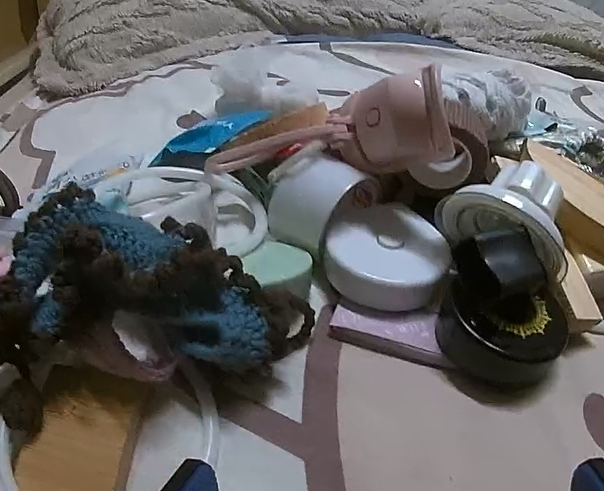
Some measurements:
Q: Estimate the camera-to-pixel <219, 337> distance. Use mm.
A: 121
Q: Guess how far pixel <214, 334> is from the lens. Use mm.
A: 121
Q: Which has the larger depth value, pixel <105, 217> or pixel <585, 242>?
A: pixel <585, 242>
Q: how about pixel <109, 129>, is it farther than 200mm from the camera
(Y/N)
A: Y
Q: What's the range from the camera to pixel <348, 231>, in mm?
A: 172
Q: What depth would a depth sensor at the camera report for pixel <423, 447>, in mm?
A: 117
